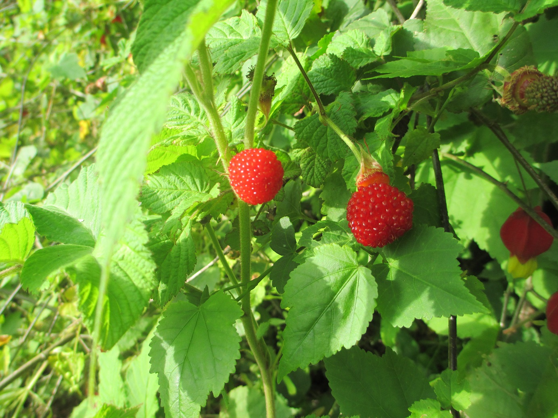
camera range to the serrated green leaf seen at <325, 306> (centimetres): 12.7
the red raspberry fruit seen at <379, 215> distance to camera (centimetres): 12.3
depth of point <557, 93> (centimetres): 13.5
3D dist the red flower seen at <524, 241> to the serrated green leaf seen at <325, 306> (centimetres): 9.5
